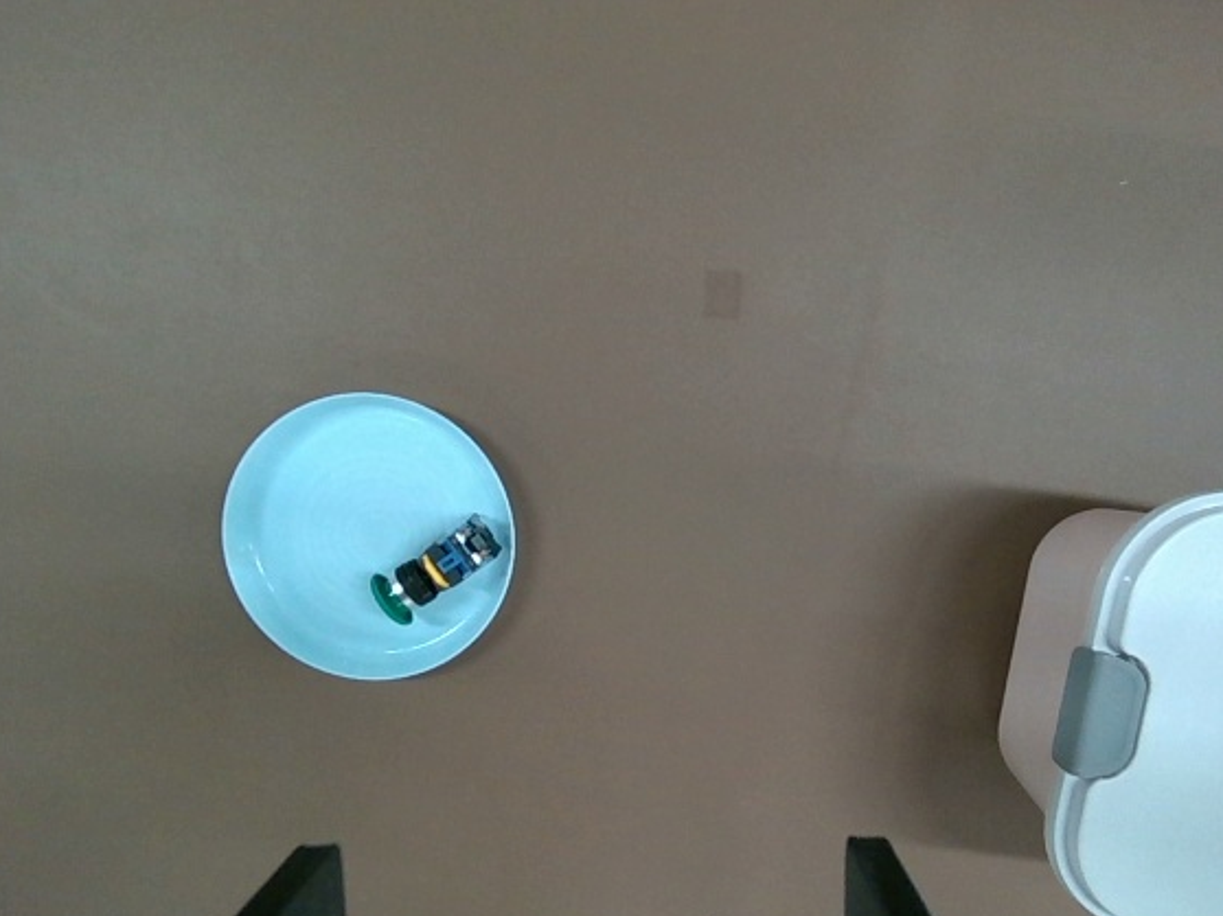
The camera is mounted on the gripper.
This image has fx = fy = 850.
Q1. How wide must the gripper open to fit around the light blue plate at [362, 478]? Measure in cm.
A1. 18.4

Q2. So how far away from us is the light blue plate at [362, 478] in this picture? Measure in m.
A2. 0.545

